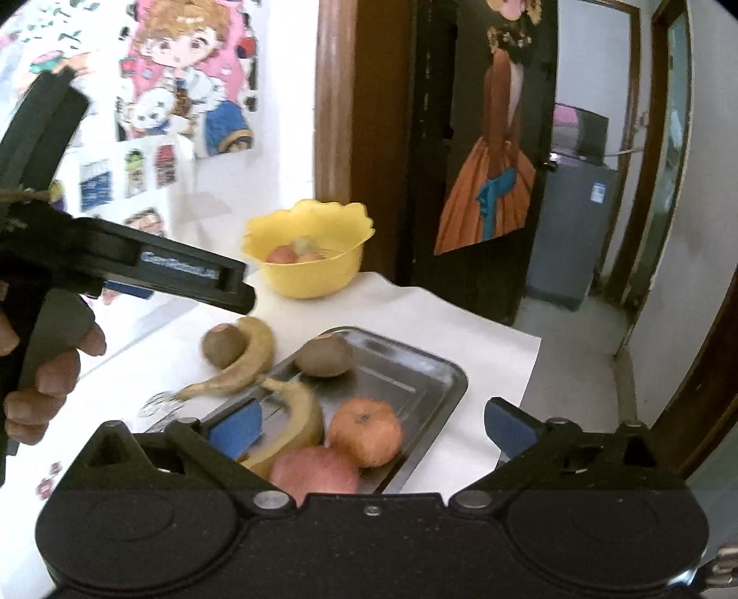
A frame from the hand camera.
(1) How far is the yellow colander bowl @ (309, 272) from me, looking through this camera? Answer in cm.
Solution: Approximately 47.7 centimeters
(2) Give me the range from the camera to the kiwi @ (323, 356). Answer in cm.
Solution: Approximately 37.9 centimeters
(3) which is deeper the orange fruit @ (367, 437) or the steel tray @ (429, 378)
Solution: The steel tray
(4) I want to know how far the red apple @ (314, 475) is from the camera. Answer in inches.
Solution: Approximately 9.0 inches
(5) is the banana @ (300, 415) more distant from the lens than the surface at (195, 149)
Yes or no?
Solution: No
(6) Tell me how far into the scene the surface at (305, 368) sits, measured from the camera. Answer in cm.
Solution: Approximately 38.8 centimeters
